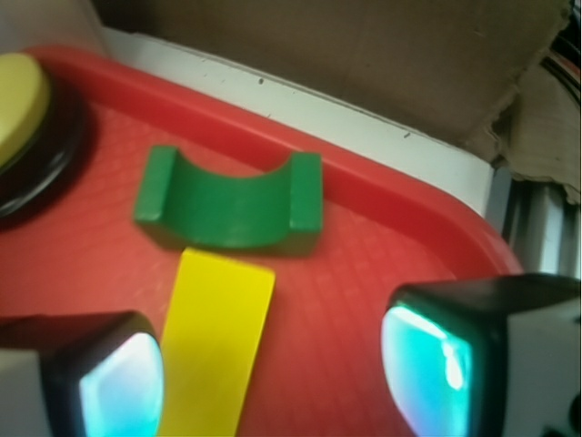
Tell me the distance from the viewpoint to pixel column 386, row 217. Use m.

0.125 m

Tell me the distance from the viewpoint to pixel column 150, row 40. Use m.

0.176 m

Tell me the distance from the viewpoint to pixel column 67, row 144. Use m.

0.125 m

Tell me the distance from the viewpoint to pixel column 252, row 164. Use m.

0.135 m

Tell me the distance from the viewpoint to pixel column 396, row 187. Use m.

0.116 m

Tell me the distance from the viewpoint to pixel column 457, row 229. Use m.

0.113 m

